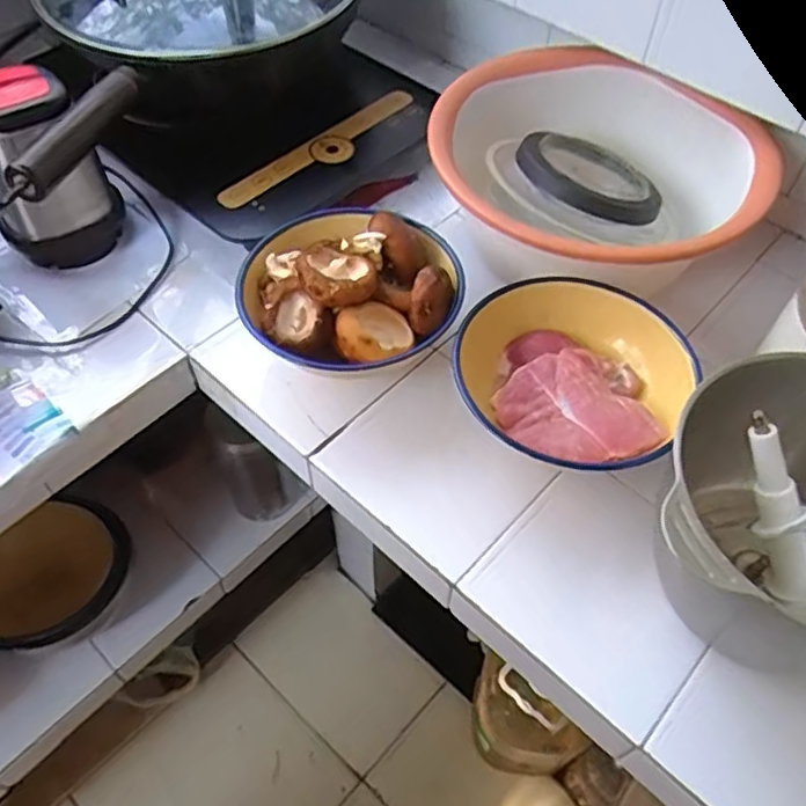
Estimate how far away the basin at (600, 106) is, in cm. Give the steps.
Opposite edges: (429, 156), (783, 156)
Real size ≈ 32.0 cm
Apparent size = 783 - 429 = 354 px
Focal length ≈ 710 px
Depth = focal length · real size / apparent size = 710 · 32.0 / 354 = 64.2 cm
